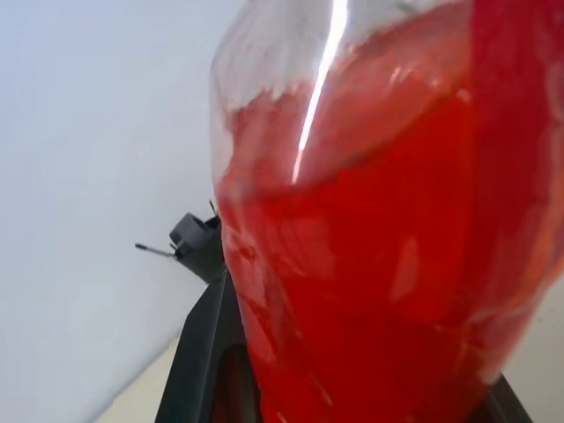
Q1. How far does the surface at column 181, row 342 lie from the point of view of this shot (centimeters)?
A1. About 6.7 cm.

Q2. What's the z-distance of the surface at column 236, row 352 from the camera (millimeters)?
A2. That's 66 mm.

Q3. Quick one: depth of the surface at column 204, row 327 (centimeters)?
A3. Roughly 6.6 cm from the viewpoint.

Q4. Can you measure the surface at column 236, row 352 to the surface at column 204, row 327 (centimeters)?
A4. 0.8 cm

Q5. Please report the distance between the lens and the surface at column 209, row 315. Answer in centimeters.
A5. 6.7 cm.

